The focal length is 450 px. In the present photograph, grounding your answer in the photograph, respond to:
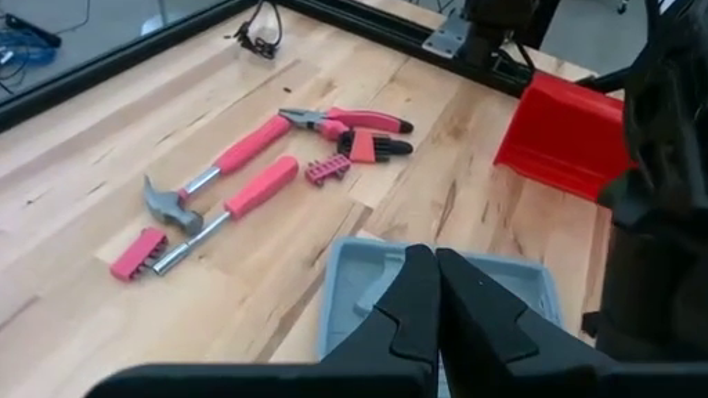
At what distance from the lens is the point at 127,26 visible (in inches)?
83.12

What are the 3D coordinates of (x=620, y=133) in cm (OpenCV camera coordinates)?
(29.9, -7.4, 47.8)

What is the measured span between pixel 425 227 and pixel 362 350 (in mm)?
400

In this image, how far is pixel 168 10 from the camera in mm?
2234

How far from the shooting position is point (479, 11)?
1.930 ft

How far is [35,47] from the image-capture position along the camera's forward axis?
6.184ft

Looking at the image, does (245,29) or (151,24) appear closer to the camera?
(245,29)

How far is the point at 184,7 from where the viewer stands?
230.2 centimetres

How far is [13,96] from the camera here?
19.20 inches

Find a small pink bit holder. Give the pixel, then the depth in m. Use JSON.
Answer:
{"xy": [138, 253], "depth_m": 0.387}

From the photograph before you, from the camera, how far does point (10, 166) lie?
44.3 cm

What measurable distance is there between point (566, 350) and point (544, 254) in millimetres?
427

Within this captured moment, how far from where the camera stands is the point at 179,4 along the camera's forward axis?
232.3 cm

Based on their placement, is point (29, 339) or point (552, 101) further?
point (552, 101)

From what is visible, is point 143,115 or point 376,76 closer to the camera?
point 143,115

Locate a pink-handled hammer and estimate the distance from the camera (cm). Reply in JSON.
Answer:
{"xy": [208, 174], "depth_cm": 45.4}

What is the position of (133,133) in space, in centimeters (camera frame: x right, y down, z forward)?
(-23.4, -7.0, 49.6)

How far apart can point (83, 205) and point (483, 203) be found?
0.39 m

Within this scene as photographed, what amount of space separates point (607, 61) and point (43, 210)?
2892mm
